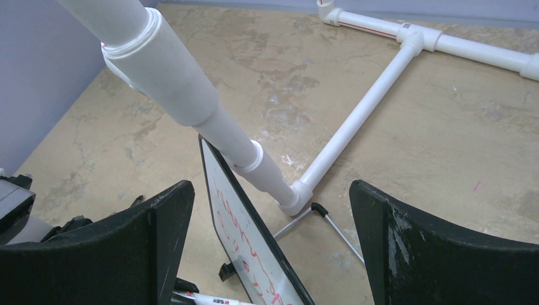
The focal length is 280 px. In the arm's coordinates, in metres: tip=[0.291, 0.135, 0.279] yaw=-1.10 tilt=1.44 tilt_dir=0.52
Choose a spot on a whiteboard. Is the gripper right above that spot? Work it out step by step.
Whiteboard: pixel (274, 279)
Going straight down, the gripper lands at: (331, 289)
Error right in the image ≈ -0.023 m
Error up in the image ≈ -0.020 m, after correcting for the viewing angle (in raw pixels, the point is above the landing spot)
Image right, in the arm's axes = (cos(yaw), sin(yaw)) = (cos(-1.10), sin(-1.10)) = (0.454, -0.891)
Image up, in the arm's axes = (-sin(yaw), cos(yaw)) = (0.891, 0.454)
Move = error right × image right + error up × image up = -0.023 × (0.454, -0.891) + (-0.020) × (0.891, 0.454) = (-0.028, 0.011) m
New position = tip + move = (0.291, 0.135) + (-0.028, 0.011) = (0.263, 0.146) m
Length of the move = √((-0.028)² + 0.011²) = 0.030 m
Lined up (within 0.02 m)? 0.030 ≥ 0.02, so no
